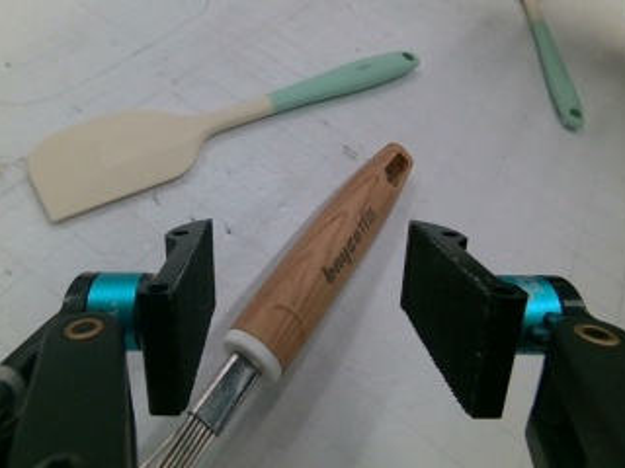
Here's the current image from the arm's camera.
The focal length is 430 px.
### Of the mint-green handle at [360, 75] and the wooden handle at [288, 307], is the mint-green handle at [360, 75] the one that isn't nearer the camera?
Yes

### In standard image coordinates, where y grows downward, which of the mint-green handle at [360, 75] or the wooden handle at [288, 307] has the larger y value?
The wooden handle

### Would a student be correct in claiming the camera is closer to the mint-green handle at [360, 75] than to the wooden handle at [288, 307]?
No

